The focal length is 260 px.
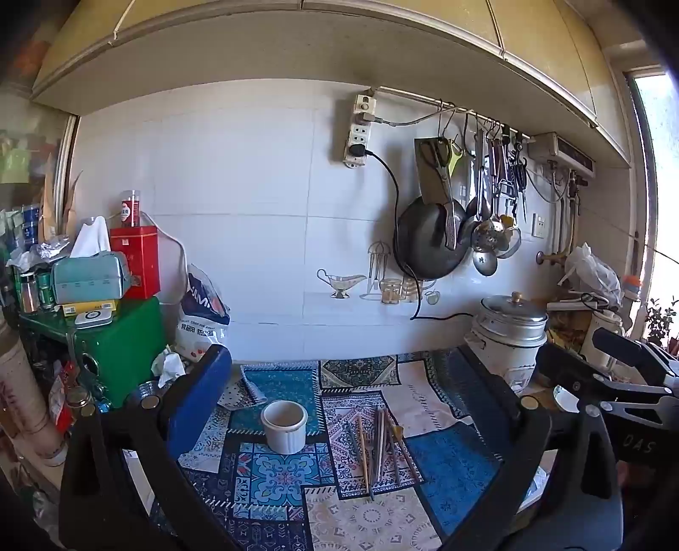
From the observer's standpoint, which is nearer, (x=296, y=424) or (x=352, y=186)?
(x=296, y=424)

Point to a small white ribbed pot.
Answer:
[284, 426]

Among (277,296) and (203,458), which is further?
(277,296)

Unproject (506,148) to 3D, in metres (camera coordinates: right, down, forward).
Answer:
(0.500, -0.374, 0.600)

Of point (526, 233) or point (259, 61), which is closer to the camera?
point (259, 61)

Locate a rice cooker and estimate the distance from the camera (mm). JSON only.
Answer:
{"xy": [509, 335], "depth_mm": 573}

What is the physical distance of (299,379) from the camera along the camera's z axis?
0.72 meters

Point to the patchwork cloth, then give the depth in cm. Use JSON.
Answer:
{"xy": [450, 466], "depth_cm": 40.6}

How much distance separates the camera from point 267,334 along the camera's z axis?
2.300 feet

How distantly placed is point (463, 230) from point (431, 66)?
16.80 inches

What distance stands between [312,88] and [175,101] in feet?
1.32

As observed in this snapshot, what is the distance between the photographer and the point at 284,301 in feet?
2.26

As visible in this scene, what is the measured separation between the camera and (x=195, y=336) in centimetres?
55.2

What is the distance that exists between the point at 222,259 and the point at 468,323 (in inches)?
31.13

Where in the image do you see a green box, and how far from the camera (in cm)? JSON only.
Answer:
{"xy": [123, 339], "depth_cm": 40.6}

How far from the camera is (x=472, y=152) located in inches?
25.87

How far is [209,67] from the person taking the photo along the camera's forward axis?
1.410 feet

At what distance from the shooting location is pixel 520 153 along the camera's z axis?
0.69 metres

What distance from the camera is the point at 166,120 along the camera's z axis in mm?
519

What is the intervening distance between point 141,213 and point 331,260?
1.840 ft

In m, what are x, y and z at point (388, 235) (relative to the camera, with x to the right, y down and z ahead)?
(0.131, -0.103, 0.690)
